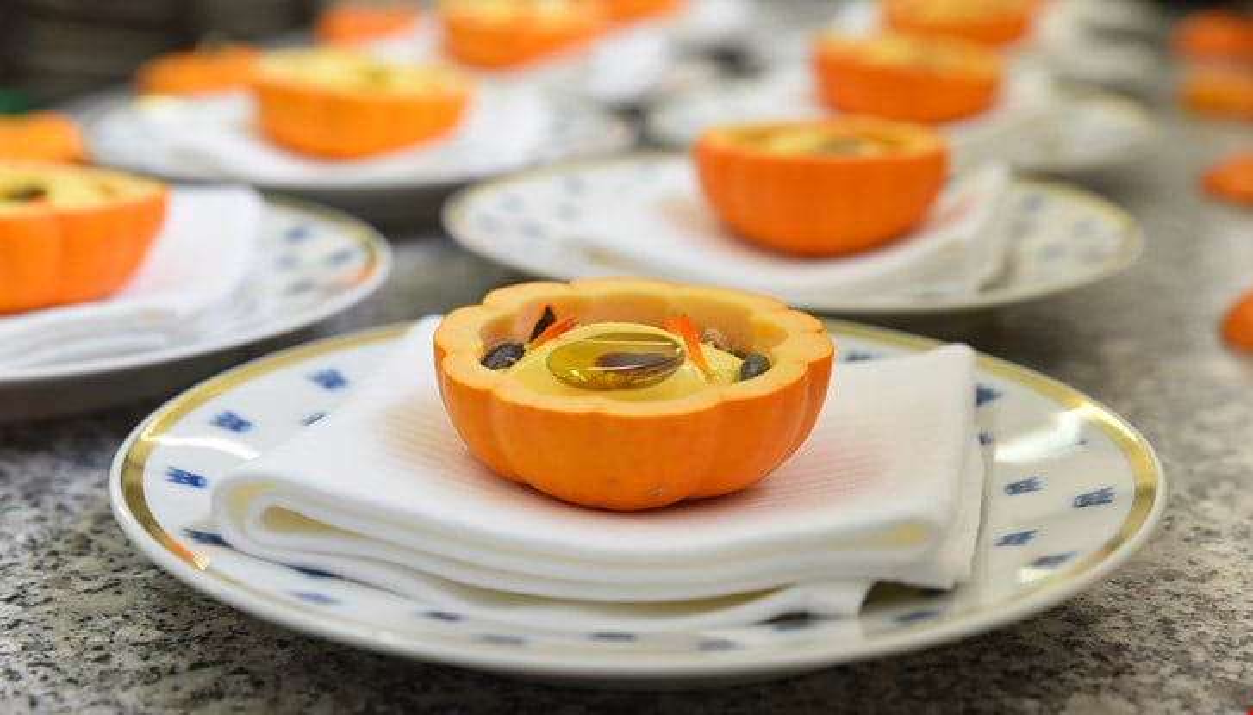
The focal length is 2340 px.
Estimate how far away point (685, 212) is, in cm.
89.0
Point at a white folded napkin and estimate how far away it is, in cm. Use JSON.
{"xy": [621, 560], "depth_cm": 53.4}
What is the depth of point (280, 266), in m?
0.813
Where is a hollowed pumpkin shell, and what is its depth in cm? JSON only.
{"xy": [621, 428], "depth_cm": 55.7}
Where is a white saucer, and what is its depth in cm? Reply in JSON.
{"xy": [1022, 538], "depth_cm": 56.8}
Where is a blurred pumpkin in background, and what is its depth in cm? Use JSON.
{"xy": [905, 76], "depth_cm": 107.8}
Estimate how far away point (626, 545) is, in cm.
53.8
